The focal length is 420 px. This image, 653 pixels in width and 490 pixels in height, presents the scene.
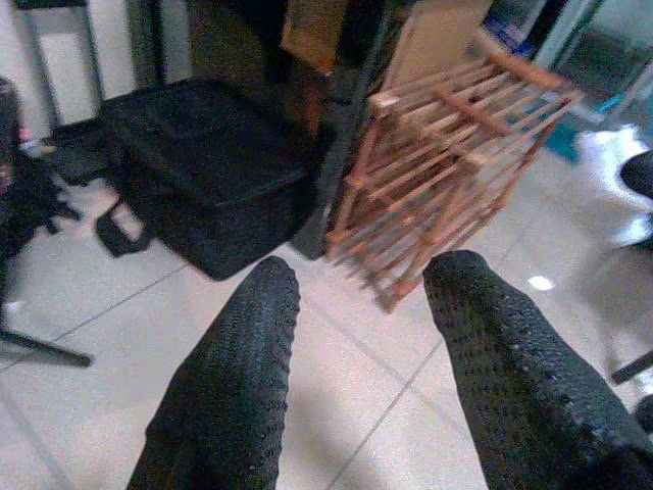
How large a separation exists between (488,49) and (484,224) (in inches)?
19.54

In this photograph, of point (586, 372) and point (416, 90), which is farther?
point (416, 90)

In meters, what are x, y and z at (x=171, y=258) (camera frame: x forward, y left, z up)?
(0.964, 0.365, -0.035)

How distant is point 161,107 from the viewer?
982 mm

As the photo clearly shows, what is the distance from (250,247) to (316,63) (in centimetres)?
43.1

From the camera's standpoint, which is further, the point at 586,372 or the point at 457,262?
the point at 457,262

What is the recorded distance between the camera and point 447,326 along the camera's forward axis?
0.091m

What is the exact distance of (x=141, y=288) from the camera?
896mm

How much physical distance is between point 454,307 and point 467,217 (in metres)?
1.237

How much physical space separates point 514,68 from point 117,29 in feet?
3.268

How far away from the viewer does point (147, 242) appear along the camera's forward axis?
0.956 metres

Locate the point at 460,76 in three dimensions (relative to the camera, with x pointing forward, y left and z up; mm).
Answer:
(987, -310, 398)

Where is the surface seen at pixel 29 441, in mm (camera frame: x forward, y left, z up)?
(667, 482, -317)

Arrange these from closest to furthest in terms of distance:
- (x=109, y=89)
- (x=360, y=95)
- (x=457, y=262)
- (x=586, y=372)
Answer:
1. (x=586, y=372)
2. (x=457, y=262)
3. (x=360, y=95)
4. (x=109, y=89)

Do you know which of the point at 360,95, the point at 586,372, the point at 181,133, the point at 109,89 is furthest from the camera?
the point at 109,89

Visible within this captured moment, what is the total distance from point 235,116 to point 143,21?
0.331 metres

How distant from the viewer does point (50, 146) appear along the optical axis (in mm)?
986

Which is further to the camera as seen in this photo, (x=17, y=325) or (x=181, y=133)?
(x=181, y=133)

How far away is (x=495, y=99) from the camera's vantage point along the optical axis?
2.963ft

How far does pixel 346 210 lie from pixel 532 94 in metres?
0.511

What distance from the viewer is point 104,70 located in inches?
43.02

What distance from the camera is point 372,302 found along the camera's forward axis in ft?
3.347

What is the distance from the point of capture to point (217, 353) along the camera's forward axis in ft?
0.214
